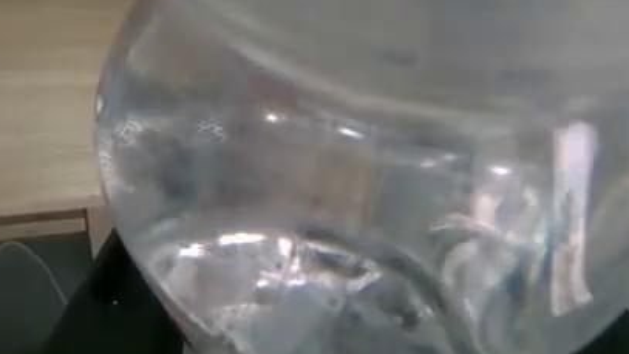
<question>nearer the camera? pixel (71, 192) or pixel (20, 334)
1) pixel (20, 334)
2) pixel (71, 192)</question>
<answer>2</answer>
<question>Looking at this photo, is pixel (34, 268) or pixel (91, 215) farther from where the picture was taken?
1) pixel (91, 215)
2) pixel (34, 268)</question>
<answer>2</answer>
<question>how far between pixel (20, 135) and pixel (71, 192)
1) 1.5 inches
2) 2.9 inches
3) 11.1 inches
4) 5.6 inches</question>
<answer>2</answer>
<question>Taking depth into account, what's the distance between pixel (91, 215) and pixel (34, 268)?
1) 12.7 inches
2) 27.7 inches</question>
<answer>2</answer>
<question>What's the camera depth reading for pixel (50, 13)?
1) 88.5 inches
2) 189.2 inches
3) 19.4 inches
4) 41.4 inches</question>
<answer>3</answer>
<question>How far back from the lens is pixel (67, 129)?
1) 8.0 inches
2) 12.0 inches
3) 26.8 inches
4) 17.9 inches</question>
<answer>4</answer>
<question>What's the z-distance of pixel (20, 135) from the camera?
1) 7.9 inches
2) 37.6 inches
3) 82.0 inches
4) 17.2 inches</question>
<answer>4</answer>
